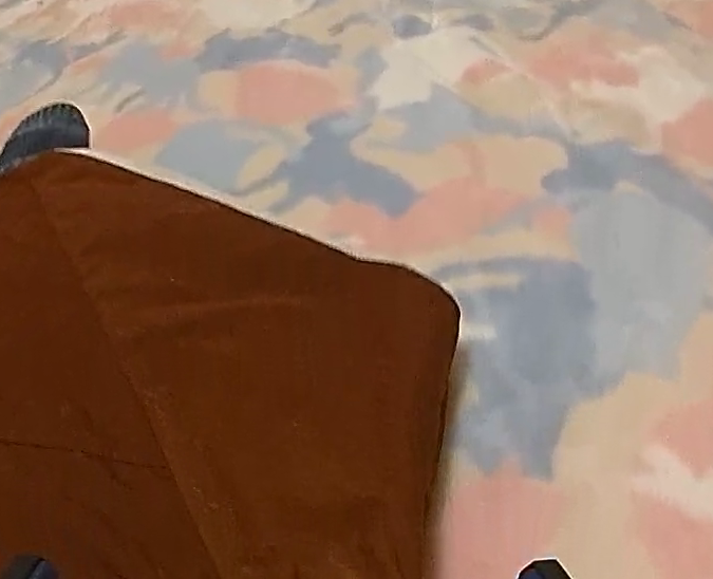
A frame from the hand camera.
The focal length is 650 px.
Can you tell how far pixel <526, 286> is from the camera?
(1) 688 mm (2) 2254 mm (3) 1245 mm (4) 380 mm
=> 4
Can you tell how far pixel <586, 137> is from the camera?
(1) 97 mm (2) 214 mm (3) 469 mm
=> 3
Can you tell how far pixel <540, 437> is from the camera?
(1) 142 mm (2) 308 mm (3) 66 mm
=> 2
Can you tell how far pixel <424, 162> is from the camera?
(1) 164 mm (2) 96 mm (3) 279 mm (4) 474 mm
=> 4
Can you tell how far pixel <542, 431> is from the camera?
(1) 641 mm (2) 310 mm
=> 2
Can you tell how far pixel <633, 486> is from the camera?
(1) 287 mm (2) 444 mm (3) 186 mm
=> 1
